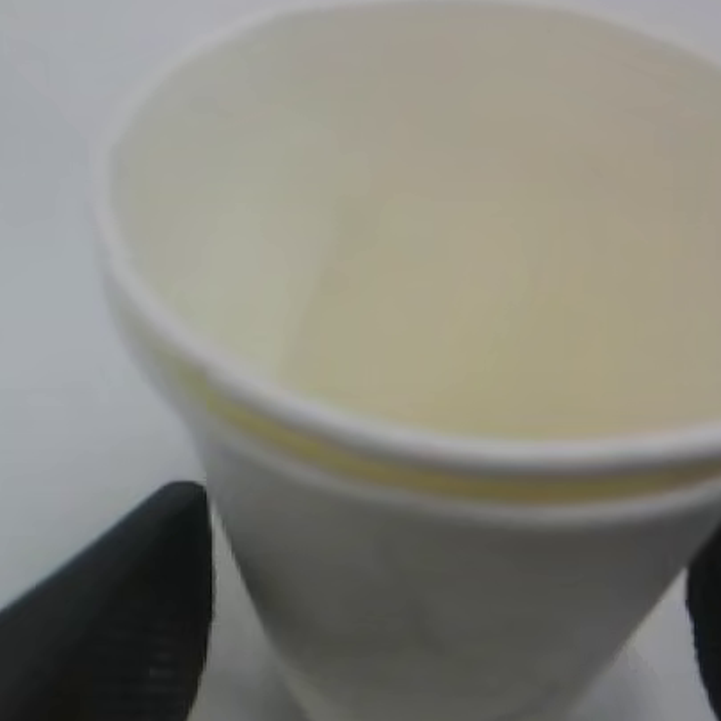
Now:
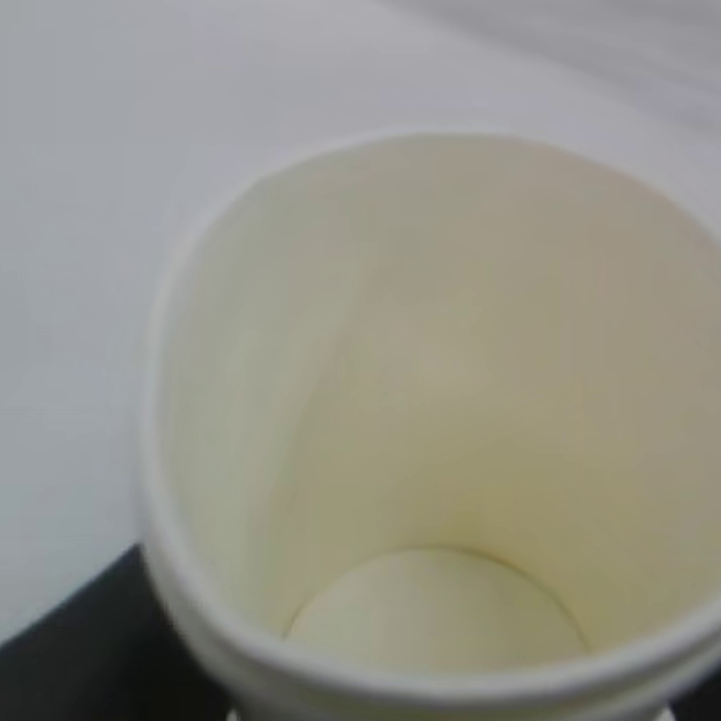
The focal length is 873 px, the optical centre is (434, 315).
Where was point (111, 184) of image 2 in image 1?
[161, 54]
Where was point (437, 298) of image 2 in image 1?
[471, 87]
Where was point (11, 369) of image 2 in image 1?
[66, 216]
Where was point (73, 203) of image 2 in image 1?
[125, 71]
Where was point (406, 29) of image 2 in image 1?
out of view
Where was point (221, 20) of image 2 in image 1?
out of view
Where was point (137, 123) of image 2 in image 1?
out of view
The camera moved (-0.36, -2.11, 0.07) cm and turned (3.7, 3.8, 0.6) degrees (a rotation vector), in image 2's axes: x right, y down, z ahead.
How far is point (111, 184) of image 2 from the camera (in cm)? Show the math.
In image 1: (161, 54)
Lens distortion: small
Corrected for the turn = (161, 54) rotated by (-3.7, -3.8, -0.6) degrees = (99, 112)
Disparity in y = 112 - 184 = -72 px
Pixels from centre = 112 - 315 = -203 px
Depth = (focal length * move down - pixels from centre * move ahead) / disparity = (873 * (-2.11) - (-203) * 0.07) / (-72) = (-1842.03 - (-14.21)) / (-72) = -1827.82 / (-72) = 25.4 cm
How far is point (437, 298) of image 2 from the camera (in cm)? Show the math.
In image 1: (471, 87)
Lens distortion: small
Corrected for the turn = (471, 87) rotated by (-3.7, -3.8, -0.6) degrees = (411, 146)
Disparity in y = 146 - 298 = -152 px
Pixels from centre = 146 - 315 = -169 px
Depth = (focal length * move down - pixels from centre * move ahead) / disparity = (873 * (-2.11) - (-169) * 0.07) / (-152) = (-1842.03 - (-11.83)) / (-152) = -1830.2 / (-152) = 12.0 cm
